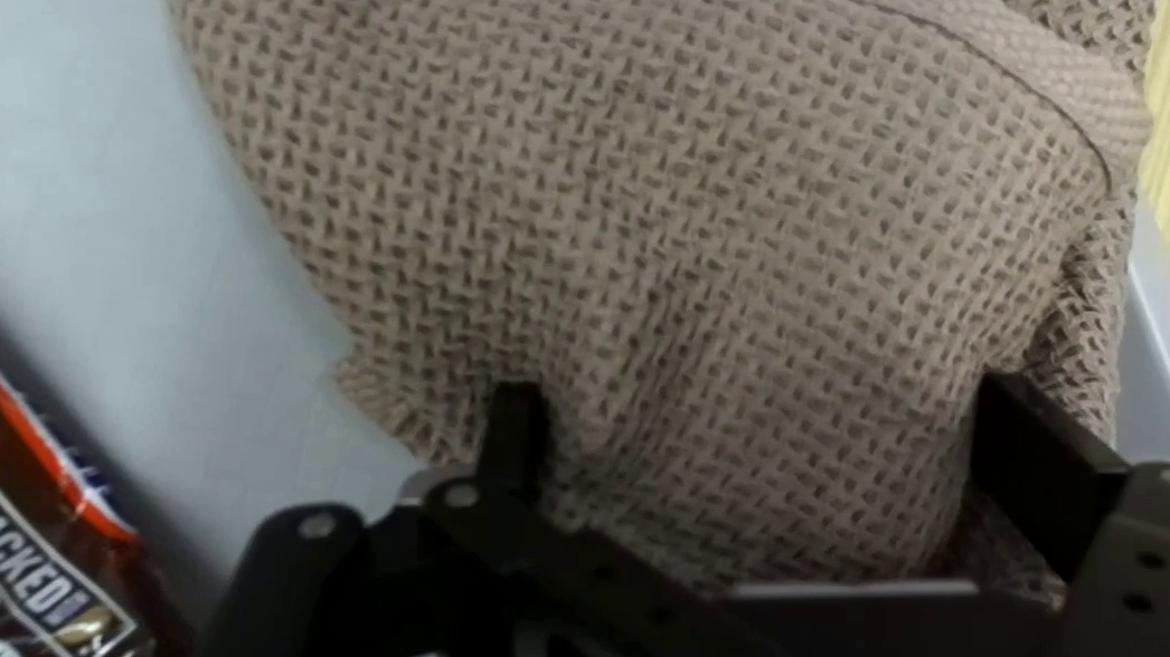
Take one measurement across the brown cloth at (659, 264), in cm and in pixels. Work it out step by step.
Actual span: about 15.2 cm
Edges: (302, 264), (1125, 264)
Span in the image = 1125 - 302 = 823 px
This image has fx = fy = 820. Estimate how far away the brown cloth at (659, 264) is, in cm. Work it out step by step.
Distance = focal length * actual span / span in the image = 820 * 15.2 / 823 = 15.1 cm
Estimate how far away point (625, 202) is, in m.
0.141
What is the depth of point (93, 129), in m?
0.151
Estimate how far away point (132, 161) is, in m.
0.152
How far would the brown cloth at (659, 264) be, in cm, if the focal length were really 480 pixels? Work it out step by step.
Distance = focal length * actual span / span in the image = 480 * 15.2 / 823 = 8.9 cm
